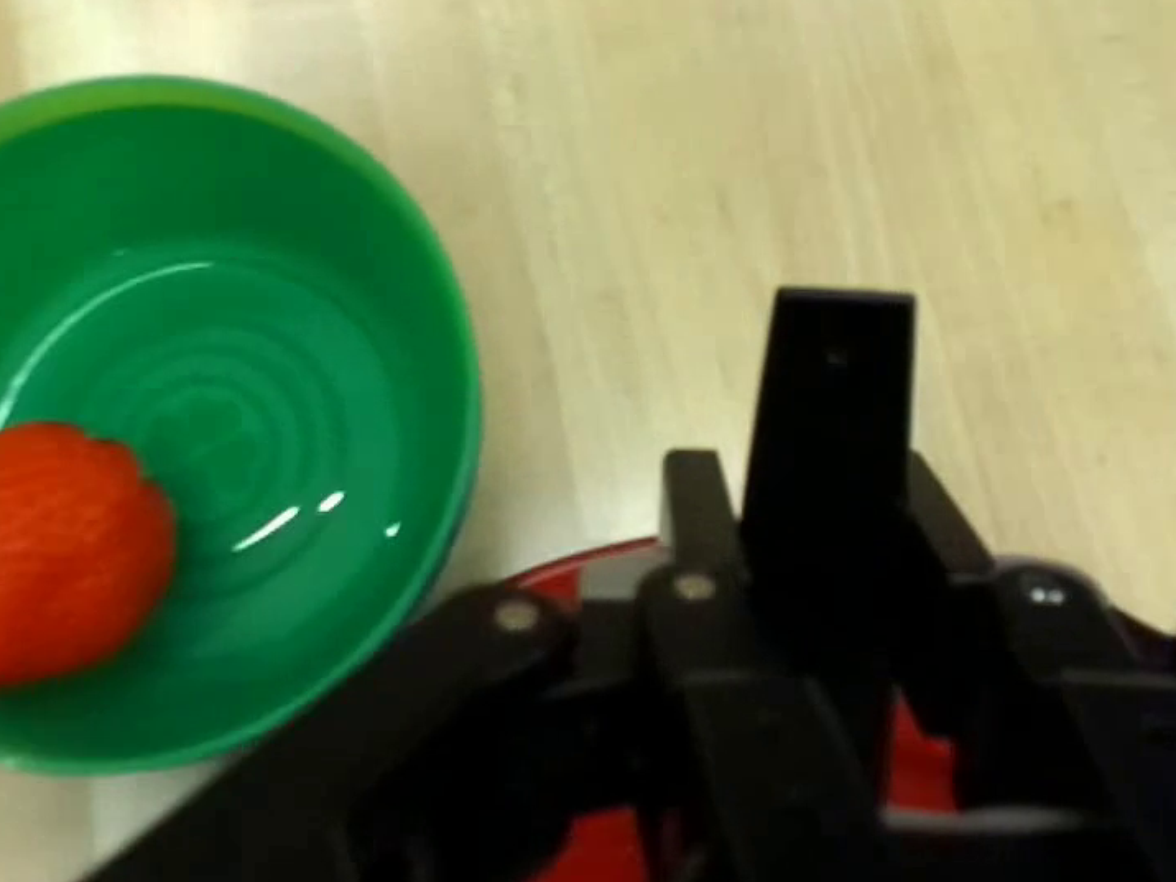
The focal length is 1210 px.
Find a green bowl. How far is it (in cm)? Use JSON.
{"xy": [142, 267], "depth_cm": 25.5}
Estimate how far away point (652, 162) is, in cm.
27.4
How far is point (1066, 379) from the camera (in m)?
0.257
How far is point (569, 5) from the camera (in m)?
0.286
